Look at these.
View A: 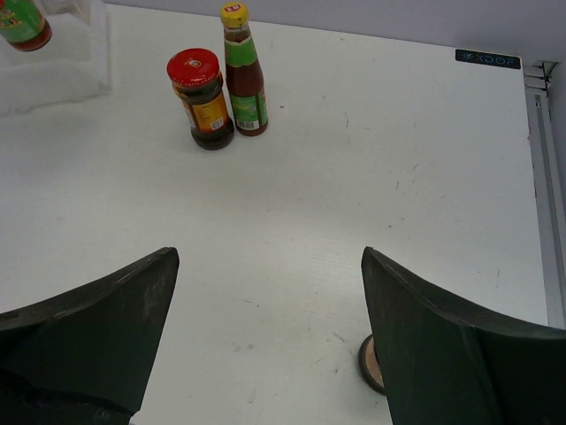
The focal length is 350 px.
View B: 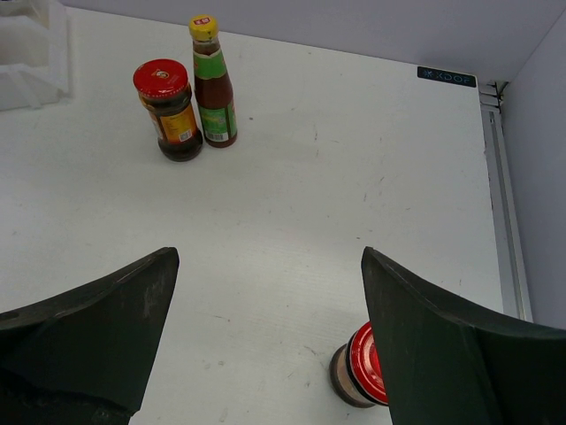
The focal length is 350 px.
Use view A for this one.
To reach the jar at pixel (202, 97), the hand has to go left.
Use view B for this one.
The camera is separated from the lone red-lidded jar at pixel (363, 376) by 267 mm.
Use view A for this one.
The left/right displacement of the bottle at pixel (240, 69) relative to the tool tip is 50 mm to the left.
